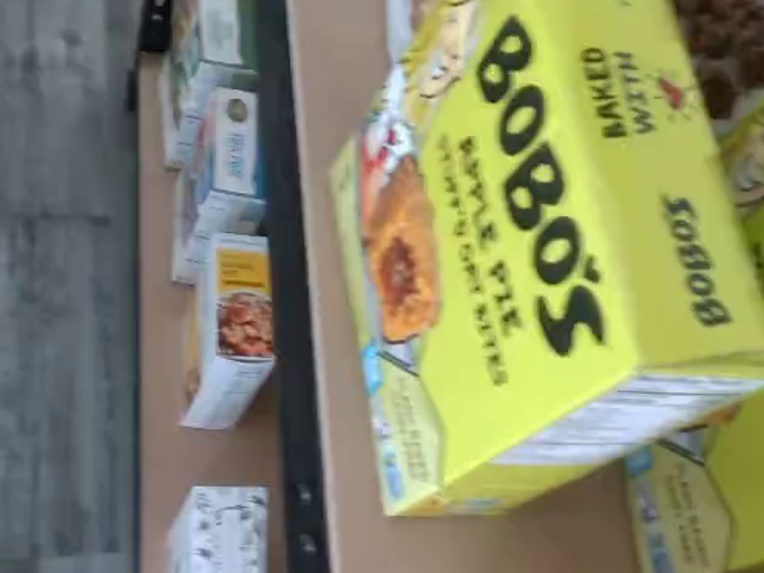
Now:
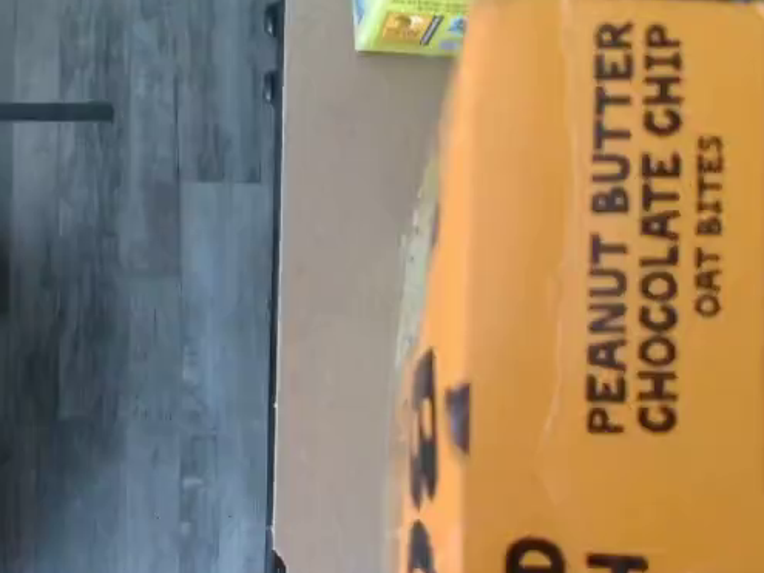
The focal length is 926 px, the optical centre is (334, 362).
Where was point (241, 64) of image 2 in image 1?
[100, 442]
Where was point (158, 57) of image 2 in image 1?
[18, 441]
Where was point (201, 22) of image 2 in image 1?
[61, 407]
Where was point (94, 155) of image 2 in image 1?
out of view
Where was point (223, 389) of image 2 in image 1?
out of view
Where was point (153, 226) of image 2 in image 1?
out of view
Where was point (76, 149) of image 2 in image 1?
out of view
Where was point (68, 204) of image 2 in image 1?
out of view
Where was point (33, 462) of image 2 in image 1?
out of view
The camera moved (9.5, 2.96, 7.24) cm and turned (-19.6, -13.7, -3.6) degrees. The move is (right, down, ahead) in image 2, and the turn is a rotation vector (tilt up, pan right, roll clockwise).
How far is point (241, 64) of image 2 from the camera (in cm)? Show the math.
In image 1: (100, 442)
Lens distortion: small
With the camera's turn undone = (100, 442) rotated by (19.6, 13.7, 3.6) degrees = (330, 113)
Disparity in x = 330 - 241 = 89 px
Pixels from centre = 330 - 334 = -4 px
Depth = (focal length * move right - pixels from centre * move ahead) / disparity = (926 * 9.5 - (-4) * 7.24) / 89 = (8797 - (-28.96)) / 89 = 8825.96 / 89 = 99.2 cm
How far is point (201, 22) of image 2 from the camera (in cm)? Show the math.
In image 1: (61, 407)
Lens distortion: small
With the camera's turn undone = (61, 407) rotated by (19.6, 13.7, 3.6) degrees = (293, 75)
Disparity in x = 293 - 201 = 92 px
Pixels from centre = 293 - 334 = -41 px
Depth = (focal length * move right - pixels from centre * move ahead) / disparity = (926 * 9.5 - (-41) * 7.24) / 92 = (8797 - (-296.84)) / 92 = 9093.84 / 92 = 98.8 cm
